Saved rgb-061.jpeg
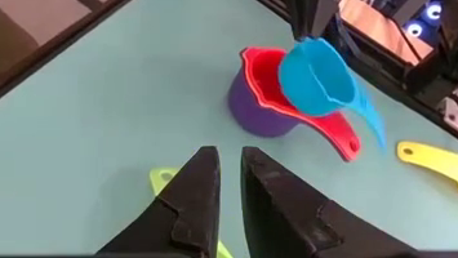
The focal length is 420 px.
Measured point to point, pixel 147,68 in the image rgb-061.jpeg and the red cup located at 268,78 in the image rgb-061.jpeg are 13 cm apart.
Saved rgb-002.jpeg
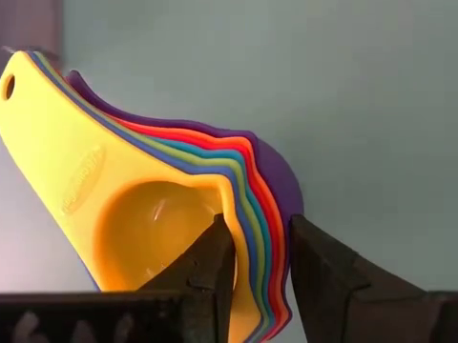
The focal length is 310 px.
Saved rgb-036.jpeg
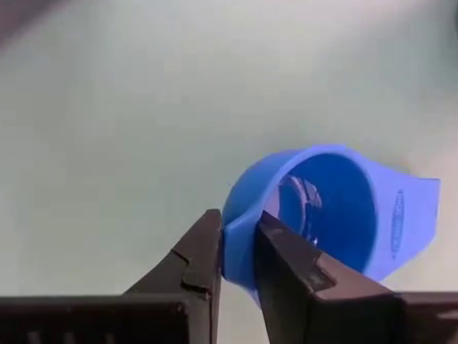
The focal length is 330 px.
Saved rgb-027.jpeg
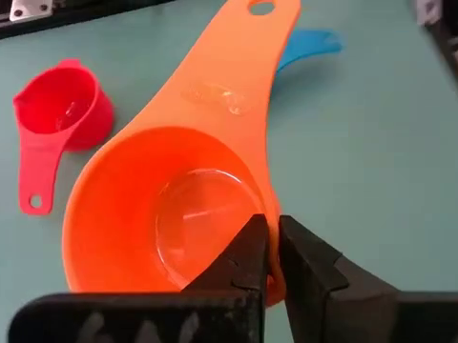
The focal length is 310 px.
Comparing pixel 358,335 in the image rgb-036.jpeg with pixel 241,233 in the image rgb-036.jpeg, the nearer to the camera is pixel 358,335 in the image rgb-036.jpeg.
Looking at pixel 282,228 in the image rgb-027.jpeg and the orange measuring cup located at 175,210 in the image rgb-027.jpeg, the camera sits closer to pixel 282,228 in the image rgb-027.jpeg.
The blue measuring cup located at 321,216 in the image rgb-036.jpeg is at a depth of 14 cm.
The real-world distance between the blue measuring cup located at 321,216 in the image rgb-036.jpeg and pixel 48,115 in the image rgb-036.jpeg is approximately 14 cm.
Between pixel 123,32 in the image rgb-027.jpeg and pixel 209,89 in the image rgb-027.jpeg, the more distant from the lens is pixel 123,32 in the image rgb-027.jpeg.
